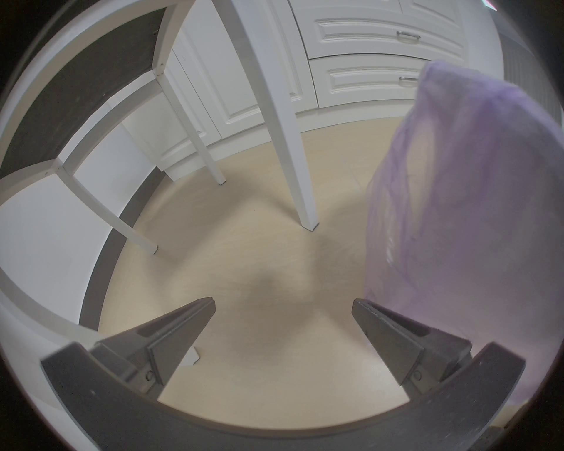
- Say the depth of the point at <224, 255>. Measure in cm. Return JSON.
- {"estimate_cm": 31.3}
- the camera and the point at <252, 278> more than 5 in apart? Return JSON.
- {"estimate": true}
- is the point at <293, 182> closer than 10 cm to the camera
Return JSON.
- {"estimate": false}
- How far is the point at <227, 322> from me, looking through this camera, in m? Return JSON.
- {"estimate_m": 0.225}
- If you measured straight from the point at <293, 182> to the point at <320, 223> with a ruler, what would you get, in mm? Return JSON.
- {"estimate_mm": 118}
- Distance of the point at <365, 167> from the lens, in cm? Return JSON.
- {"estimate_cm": 34.3}
